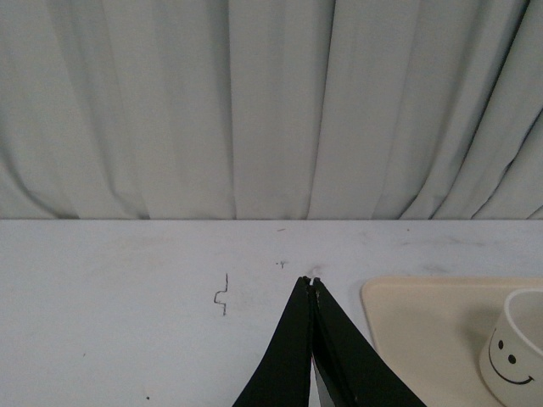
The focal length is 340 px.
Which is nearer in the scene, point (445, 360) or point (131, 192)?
point (445, 360)

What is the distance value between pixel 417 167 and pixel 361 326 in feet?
0.838

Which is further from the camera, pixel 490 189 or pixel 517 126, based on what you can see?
pixel 490 189

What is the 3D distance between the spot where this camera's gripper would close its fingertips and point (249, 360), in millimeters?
283

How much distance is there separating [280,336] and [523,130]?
53.4 centimetres

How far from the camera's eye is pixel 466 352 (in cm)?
35.6

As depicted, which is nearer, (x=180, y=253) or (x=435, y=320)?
(x=435, y=320)

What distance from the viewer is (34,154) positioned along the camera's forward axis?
18.54 inches

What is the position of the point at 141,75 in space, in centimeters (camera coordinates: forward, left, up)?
(39.7, 15.3, 15.6)

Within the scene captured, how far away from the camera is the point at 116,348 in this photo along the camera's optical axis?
1.169ft

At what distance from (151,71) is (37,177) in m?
0.258

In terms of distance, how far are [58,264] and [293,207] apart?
35.0 centimetres

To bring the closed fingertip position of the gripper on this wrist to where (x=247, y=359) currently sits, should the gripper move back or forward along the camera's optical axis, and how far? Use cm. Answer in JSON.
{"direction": "forward", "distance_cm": 24.8}

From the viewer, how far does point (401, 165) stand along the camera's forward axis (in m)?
0.499

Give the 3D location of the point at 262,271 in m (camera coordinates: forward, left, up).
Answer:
(0.463, 0.012, -0.086)

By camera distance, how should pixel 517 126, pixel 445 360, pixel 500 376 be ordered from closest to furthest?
pixel 500 376
pixel 445 360
pixel 517 126

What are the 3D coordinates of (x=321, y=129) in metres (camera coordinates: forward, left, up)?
(0.445, -0.067, 0.104)

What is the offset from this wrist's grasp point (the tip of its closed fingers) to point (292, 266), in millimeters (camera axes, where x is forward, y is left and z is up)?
(371, -20, -60)

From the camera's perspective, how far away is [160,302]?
0.413 meters

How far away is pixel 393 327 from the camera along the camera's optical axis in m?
0.384

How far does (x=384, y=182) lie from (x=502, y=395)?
30.0 cm

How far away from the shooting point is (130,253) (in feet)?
1.605

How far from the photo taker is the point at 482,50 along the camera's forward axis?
397mm

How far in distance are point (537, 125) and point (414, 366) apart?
371mm

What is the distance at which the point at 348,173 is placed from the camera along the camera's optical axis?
0.494m

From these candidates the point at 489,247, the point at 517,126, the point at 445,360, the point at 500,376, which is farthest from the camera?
the point at 489,247

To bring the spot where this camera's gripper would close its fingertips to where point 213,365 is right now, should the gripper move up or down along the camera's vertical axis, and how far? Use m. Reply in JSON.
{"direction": "down", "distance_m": 0.139}
